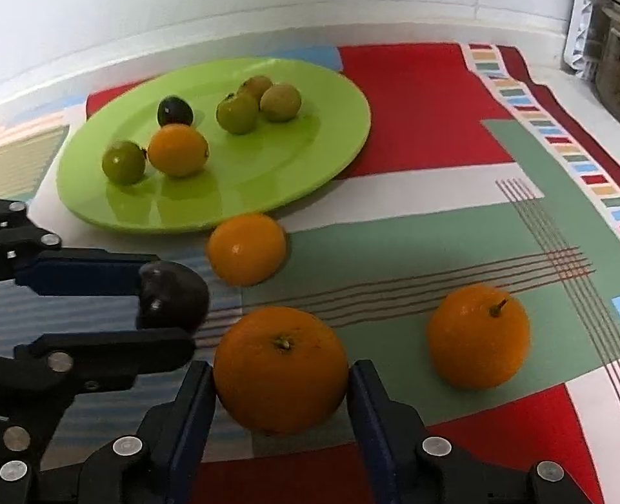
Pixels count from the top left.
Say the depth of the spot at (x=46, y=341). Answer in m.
Estimated at 0.09 m.
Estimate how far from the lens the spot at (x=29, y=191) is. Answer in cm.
The camera is 25 cm from the spot at (x=29, y=191).
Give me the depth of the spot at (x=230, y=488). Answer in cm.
12 cm.
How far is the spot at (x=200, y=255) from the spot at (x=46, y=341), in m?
approx 0.11 m
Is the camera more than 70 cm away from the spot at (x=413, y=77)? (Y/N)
N
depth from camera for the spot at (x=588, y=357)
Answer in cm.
15 cm or so.
